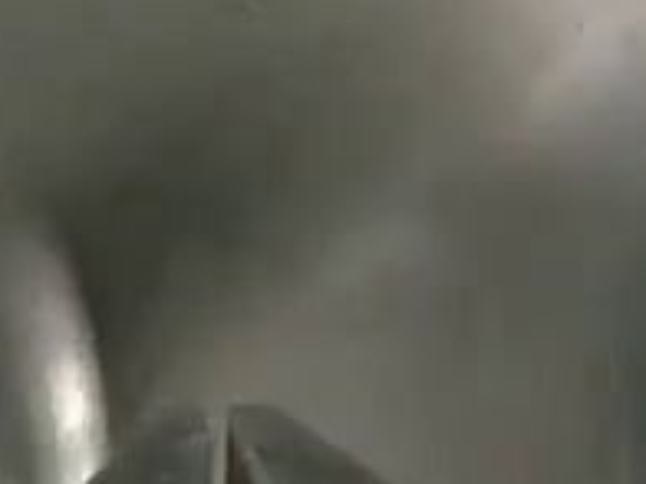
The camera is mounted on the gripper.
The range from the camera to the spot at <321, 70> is 17 cm.
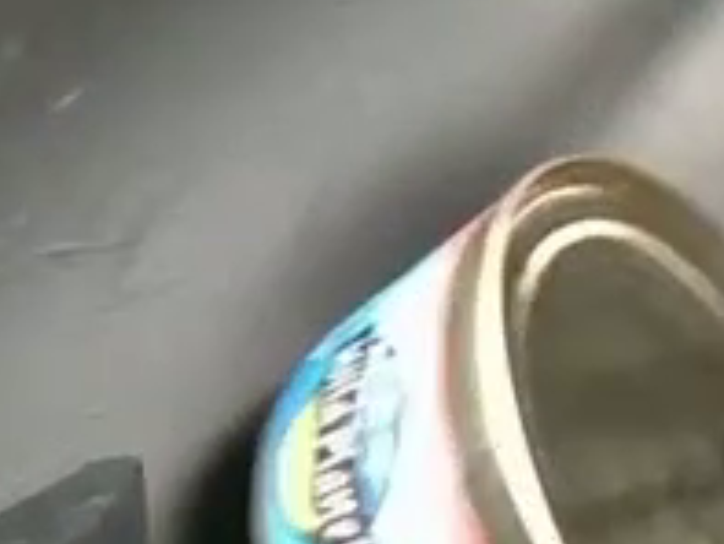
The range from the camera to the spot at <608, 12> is 26 cm.
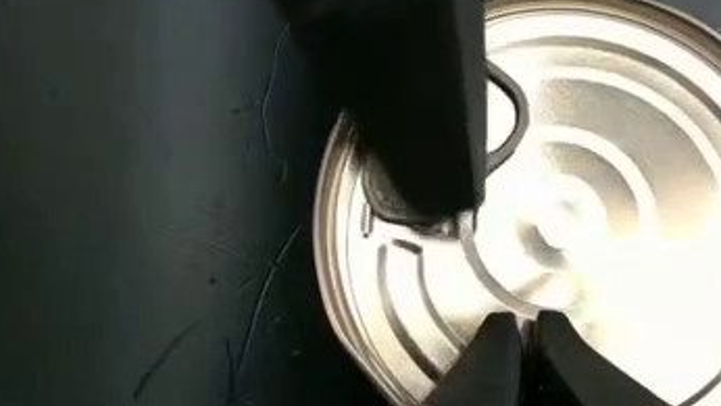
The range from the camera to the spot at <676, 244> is 12 cm.
